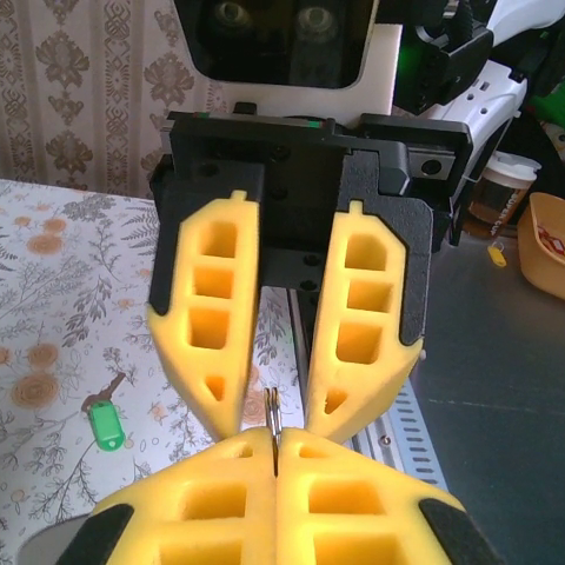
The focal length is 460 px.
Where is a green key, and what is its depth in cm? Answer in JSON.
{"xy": [104, 417], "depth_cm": 40.6}
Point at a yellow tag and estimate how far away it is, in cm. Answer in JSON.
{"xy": [496, 253], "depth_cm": 76.8}
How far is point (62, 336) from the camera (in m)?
0.47
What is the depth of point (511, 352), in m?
0.59
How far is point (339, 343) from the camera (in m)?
0.12
